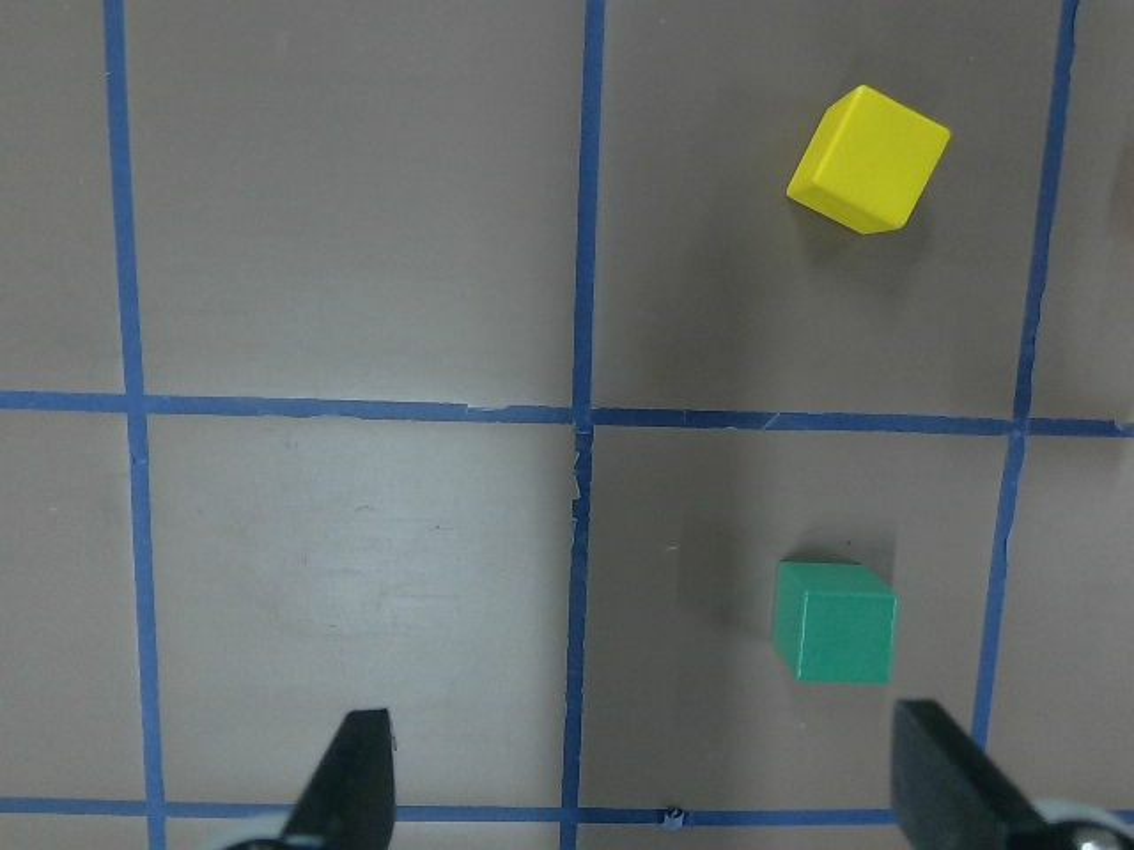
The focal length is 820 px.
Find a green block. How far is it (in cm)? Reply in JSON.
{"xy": [837, 611], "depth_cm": 41.9}
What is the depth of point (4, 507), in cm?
44.8
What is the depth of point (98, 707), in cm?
46.8
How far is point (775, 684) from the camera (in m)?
0.478
